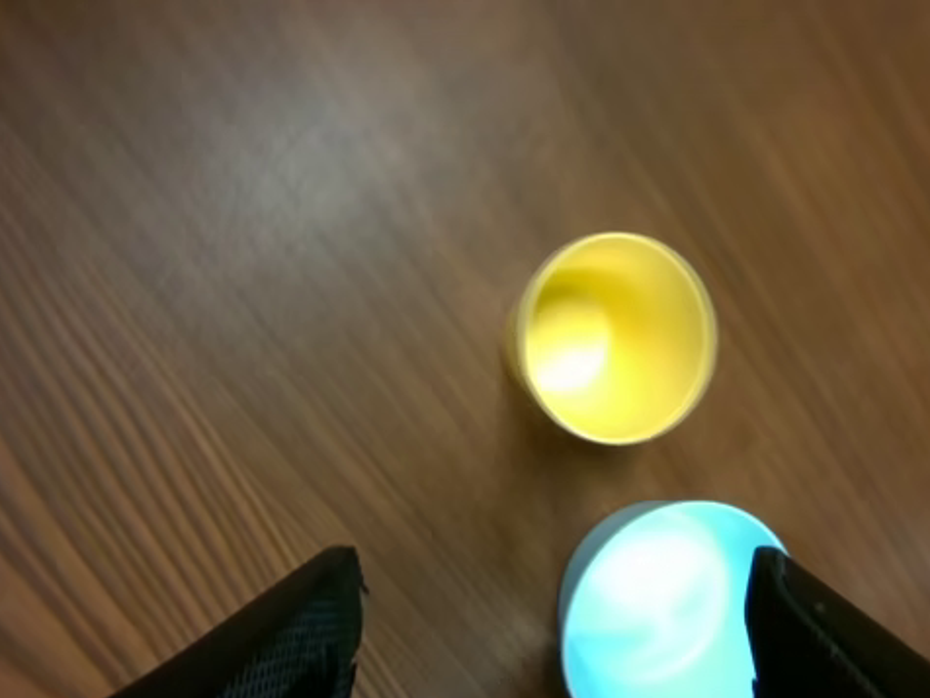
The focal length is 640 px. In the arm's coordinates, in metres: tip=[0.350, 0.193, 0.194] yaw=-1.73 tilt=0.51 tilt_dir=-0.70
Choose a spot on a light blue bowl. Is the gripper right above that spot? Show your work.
Light blue bowl: pixel (655, 585)
Where the gripper would land: (432, 413)
Error right in the picture ≈ 0.115 m
Error up in the picture ≈ -0.093 m
Picture right, in the arm's axes = (cos(yaw), sin(yaw)) = (cos(-1.73), sin(-1.73)) = (-0.159, -0.987)
Picture up, in the arm's axes = (-sin(yaw), cos(yaw)) = (0.987, -0.159)
Move = error right × picture right + error up × picture up = 0.115 × (-0.159, -0.987) + (-0.093) × (0.987, -0.159) = (-0.110, -0.099) m
New position = tip + move = (0.350, 0.193) + (-0.110, -0.099) = (0.240, 0.094) m
Distance to move = √((-0.110)² + (-0.099)²) = 0.148 m
Lined up (within 0.02 m)? 0.148 ≥ 0.02, so no
